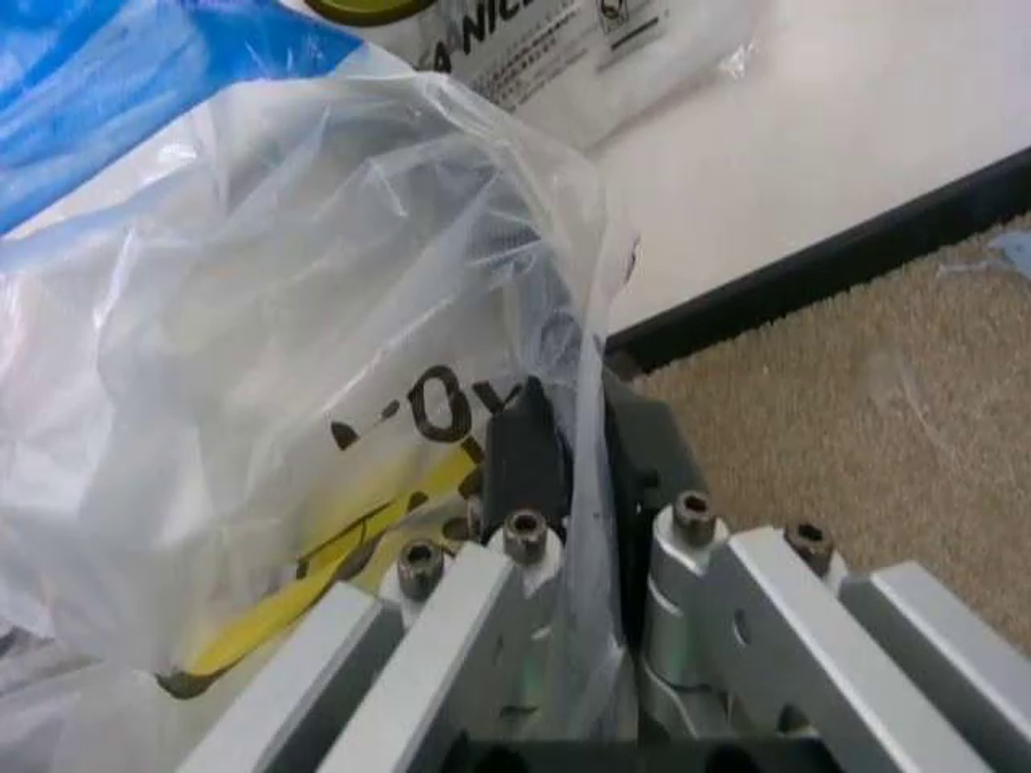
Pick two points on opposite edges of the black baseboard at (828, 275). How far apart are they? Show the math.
Real span ≈ 4.1 cm
Edge pixels: (815, 246), (836, 293)
Apparent span = sqrt((836 - 815)^2 + (293 - 246)^2) = 51 px
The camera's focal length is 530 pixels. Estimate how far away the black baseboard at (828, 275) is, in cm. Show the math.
Distance = focal length * real span / apparent span = 530 * 4.1 / 51 = 42.6 cm
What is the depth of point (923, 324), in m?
0.413
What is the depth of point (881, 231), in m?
0.423
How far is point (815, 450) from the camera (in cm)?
41.3
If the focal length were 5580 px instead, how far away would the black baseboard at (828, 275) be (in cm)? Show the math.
Distance = focal length * real span / apparent span = 5580 * 4.1 / 51 = 448.6 cm
